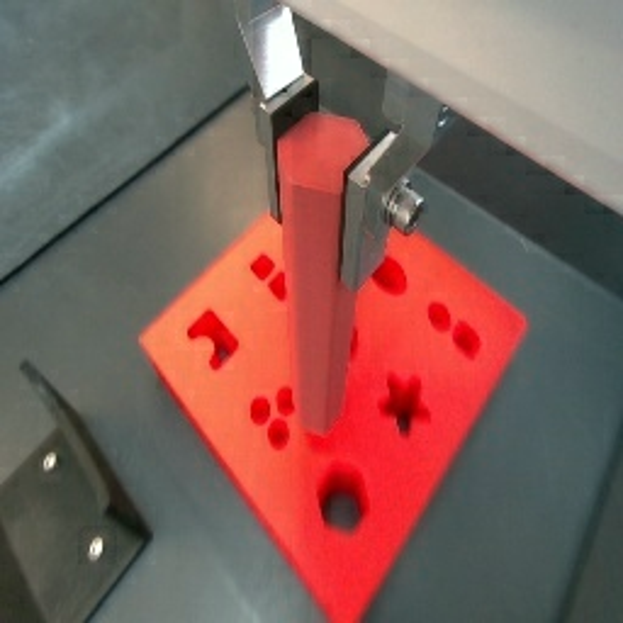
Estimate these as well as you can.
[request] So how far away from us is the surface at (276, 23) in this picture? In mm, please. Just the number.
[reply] 120
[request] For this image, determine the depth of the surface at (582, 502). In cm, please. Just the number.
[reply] 29.4
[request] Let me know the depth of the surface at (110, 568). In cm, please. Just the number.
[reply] 28.0
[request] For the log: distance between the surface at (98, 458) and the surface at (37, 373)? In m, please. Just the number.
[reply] 0.067
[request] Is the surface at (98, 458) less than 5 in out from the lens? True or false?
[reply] False.
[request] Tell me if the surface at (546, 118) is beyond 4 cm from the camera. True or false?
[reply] True.
